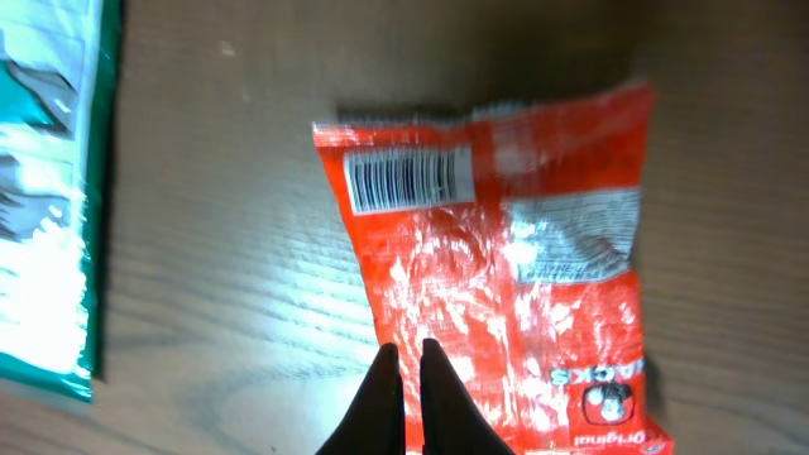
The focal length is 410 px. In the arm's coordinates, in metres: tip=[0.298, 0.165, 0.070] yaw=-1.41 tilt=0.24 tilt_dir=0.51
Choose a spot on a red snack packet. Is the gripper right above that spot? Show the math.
Red snack packet: pixel (489, 201)
Spot straight below the gripper: (413, 296)
Error right in the picture ≈ 0.024 m
Error up in the picture ≈ 0.036 m
Picture right, in the arm's axes = (cos(yaw), sin(yaw)) = (cos(-1.41), sin(-1.41)) = (0.160, -0.987)
Picture up, in the arm's axes = (-sin(yaw), cos(yaw)) = (0.987, 0.160)
Move = error right · picture right + error up · picture up = 0.024 · (0.160, -0.987) + 0.036 · (0.987, 0.160) = (0.039, -0.018) m
Target = tip + move = (0.298, 0.165) + (0.039, -0.018) = (0.337, 0.147) m
Length of the move = √(0.039² + (-0.018)²) = 0.043 m
Lined up (within 0.02 m)? 0.043 ≥ 0.02, so no
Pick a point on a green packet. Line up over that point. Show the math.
Green packet: pixel (60, 33)
Spot straight below the gripper: (413, 296)
Error right in the picture ≈ -0.133 m
Error up in the picture ≈ 0.092 m
Picture right, in the arm's axes = (cos(yaw), sin(yaw)) = (cos(-1.41), sin(-1.41)) = (0.160, -0.987)
Picture up, in the arm's axes = (-sin(yaw), cos(yaw)) = (0.987, 0.160)
Move = error right · picture right + error up · picture up = -0.133 · (0.160, -0.987) + 0.092 · (0.987, 0.160) = (0.070, 0.146) m
Target = tip + move = (0.298, 0.165) + (0.070, 0.146) = (0.368, 0.311) m
Length of the move = √(0.070² + 0.146²) = 0.162 m
Lined up before the move (within 0.02 m)? 0.162 ≥ 0.02, so no
